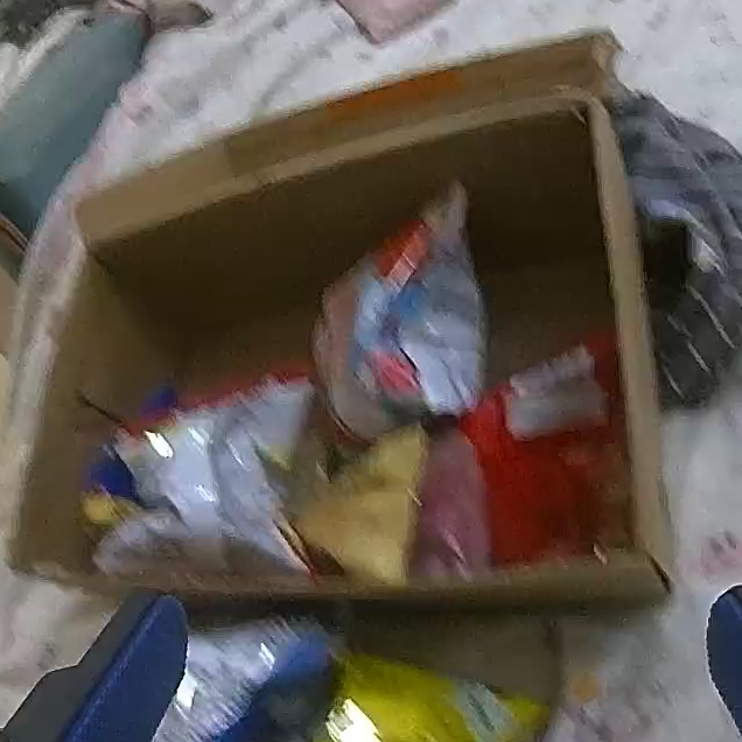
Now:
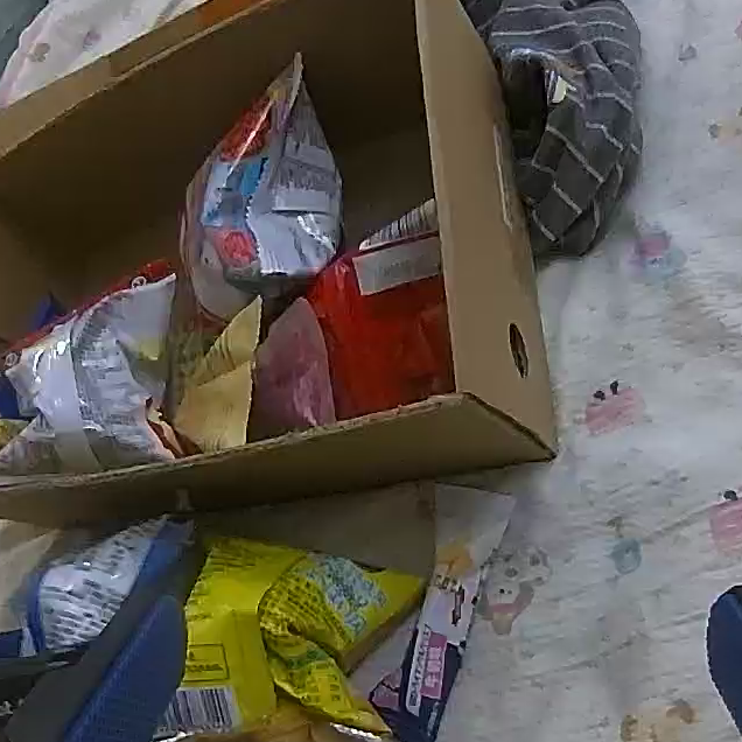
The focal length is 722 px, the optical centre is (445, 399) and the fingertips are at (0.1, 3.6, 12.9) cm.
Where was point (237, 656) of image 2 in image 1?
out of view
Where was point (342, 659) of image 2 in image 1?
out of view
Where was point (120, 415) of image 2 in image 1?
[254, 519]
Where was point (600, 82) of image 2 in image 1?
[736, 249]
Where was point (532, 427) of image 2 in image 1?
[669, 577]
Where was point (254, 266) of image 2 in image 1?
[415, 397]
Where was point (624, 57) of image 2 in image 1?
out of view
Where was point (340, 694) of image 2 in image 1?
out of view
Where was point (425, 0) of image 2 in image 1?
[607, 164]
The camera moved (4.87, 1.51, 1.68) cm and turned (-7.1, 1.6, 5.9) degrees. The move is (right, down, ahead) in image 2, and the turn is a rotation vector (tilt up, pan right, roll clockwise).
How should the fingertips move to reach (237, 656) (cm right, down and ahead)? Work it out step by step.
Same point in image 1: out of view, so can't triangulate
Depth by eye ≈ 19.7 cm
Right of the camera ≈ -6.1 cm
Down from the camera ≈ 7.6 cm
Offset = (right, down, depth) - fingertips = (-6.1, 7.6, 19.7) - (0.1, 3.6, 12.9) = (-6.2, 4.0, 6.8) cm
Would closing now pinch that exact spot? no
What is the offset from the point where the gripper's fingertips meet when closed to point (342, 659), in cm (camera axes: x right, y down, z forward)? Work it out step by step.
Same point in image 1: out of view, so can't triangulate
Depth by eye ≈ 22.2 cm
Right of the camera ≈ -3.3 cm
Down from the camera ≈ 8.4 cm
Offset = (right, down, depth) - fingertips = (-3.3, 8.4, 22.2) - (0.1, 3.6, 12.9) = (-3.4, 4.8, 9.3) cm
Would closing now pinch that exact spot? no
